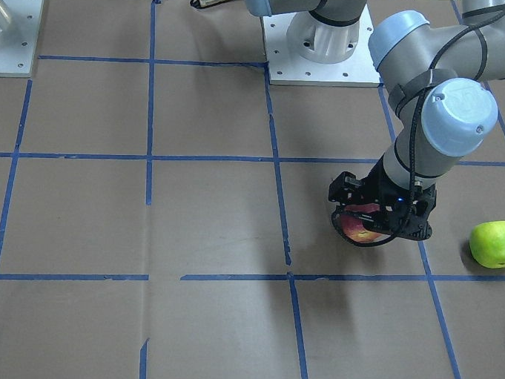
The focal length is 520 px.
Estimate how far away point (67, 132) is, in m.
0.992
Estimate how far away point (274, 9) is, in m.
0.948
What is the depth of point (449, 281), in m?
0.871
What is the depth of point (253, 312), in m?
0.833
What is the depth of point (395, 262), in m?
0.887
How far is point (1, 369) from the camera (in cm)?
77.0
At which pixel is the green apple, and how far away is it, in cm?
(492, 244), 84.1 cm
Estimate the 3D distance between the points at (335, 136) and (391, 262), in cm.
27.4
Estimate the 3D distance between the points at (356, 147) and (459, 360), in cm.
41.6
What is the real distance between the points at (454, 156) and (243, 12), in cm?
71.5
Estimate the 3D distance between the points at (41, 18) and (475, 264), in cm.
99.4
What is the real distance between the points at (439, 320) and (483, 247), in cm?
14.2
